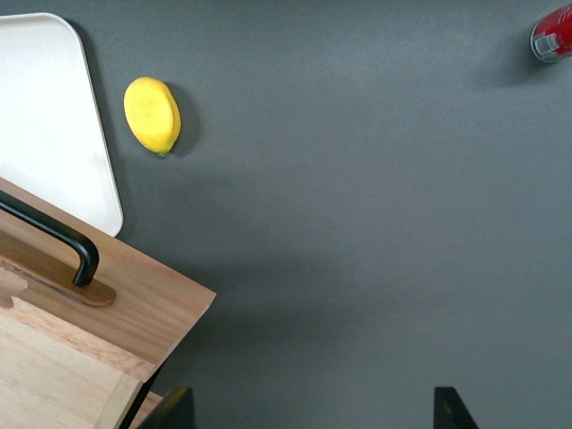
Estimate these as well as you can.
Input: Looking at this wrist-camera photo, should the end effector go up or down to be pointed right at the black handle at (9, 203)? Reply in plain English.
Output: To point straight at the black handle at (9, 203), the robot's hand shifts in its camera picture up.
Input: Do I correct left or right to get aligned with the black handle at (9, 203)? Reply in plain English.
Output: From the hand's current position, the black handle at (9, 203) is to the left.
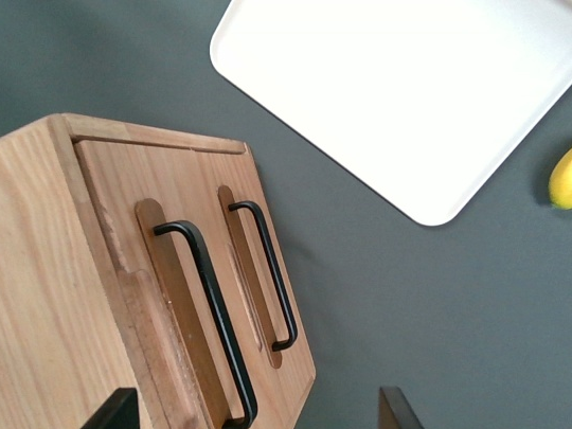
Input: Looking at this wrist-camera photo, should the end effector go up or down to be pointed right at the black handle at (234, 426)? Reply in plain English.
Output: To point straight at the black handle at (234, 426), the robot's hand shifts in its camera picture down.
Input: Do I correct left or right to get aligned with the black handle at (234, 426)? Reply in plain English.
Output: From the hand's current position, the black handle at (234, 426) is to the left.
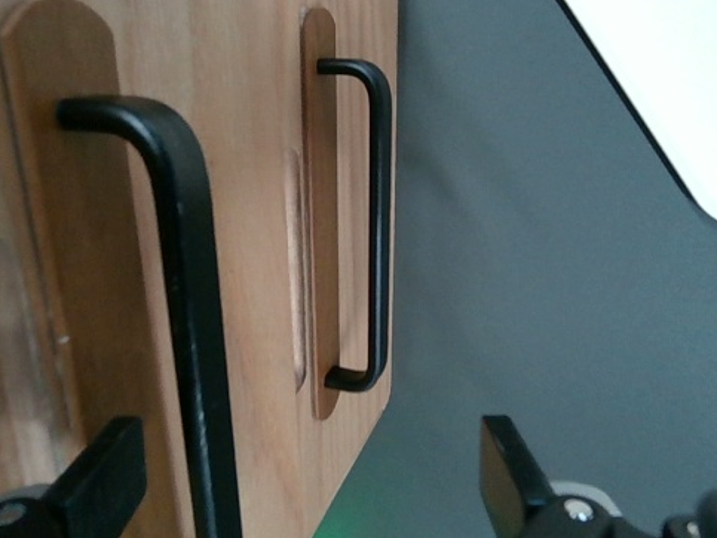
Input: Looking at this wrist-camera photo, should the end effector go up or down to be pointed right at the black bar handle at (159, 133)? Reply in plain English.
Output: To point straight at the black bar handle at (159, 133), the robot's hand shifts in its camera picture up.
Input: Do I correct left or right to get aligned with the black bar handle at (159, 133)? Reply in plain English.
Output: From the hand's current position, the black bar handle at (159, 133) is to the left.
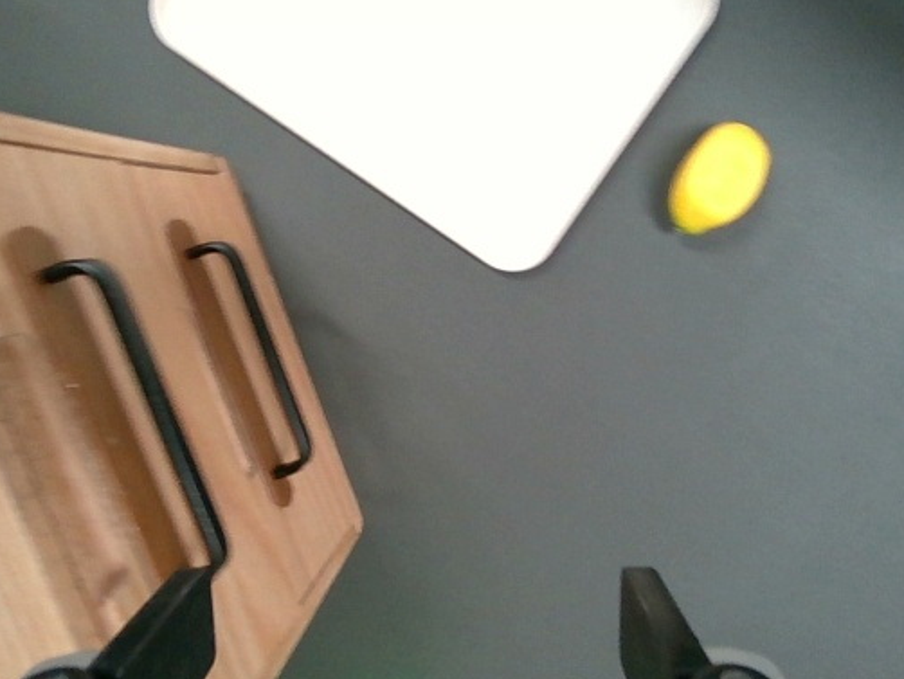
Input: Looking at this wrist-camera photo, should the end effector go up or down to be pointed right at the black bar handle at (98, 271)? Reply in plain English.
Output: To point straight at the black bar handle at (98, 271), the robot's hand shifts in its camera picture up.
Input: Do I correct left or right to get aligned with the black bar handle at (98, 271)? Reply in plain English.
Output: From the hand's current position, the black bar handle at (98, 271) is to the left.
